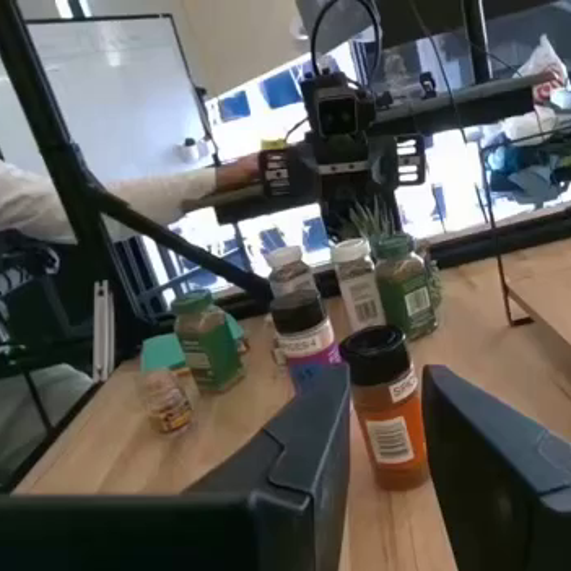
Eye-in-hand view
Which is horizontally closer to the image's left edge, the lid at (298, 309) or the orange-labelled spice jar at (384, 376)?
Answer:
the lid
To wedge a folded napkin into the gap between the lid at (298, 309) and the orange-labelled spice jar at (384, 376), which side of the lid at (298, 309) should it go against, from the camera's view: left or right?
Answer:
right
